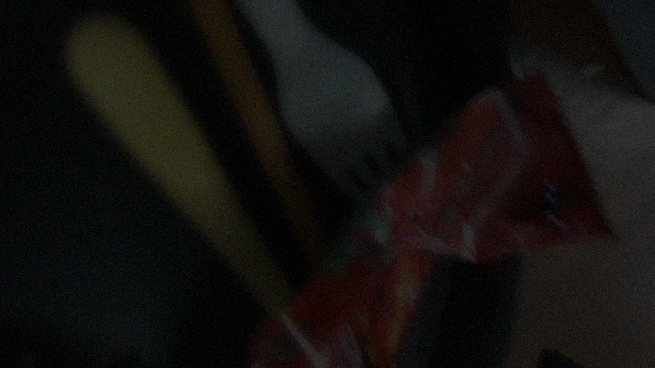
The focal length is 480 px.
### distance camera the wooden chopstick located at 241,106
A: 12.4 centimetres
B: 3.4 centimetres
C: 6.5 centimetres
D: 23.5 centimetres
A

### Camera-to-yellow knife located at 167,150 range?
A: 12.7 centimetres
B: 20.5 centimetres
A

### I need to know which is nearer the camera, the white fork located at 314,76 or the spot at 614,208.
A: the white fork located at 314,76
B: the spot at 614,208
A

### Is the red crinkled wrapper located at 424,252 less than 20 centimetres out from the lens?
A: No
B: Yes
B

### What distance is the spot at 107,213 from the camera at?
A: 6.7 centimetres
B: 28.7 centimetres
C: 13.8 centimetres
C

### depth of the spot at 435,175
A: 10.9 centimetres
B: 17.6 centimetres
A

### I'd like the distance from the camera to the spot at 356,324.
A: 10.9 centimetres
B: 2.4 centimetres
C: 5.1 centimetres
A

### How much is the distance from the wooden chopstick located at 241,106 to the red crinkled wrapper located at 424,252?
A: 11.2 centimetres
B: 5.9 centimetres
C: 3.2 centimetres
B

